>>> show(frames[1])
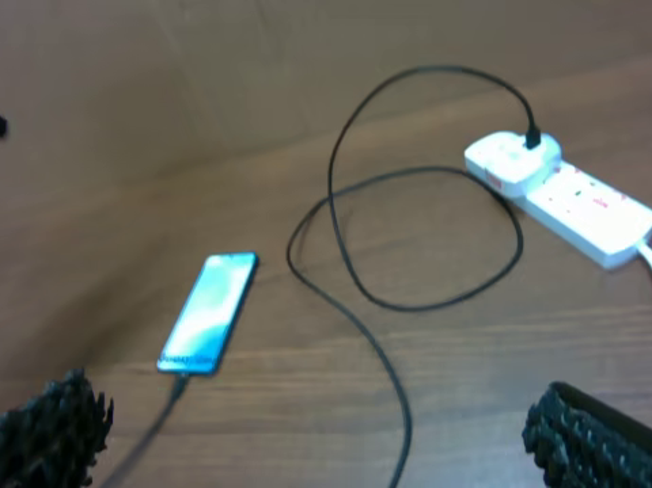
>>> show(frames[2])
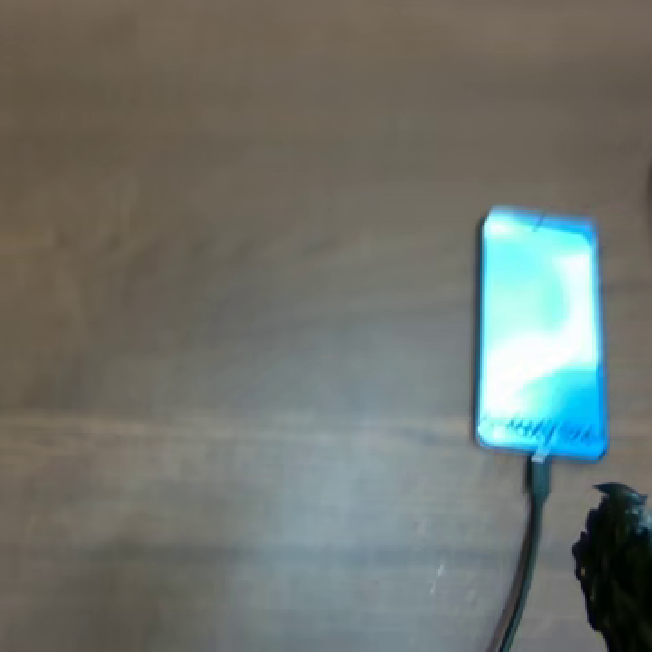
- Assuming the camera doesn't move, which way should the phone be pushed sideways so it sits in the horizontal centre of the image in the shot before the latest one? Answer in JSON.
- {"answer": "right"}
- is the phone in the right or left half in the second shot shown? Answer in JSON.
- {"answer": "right"}
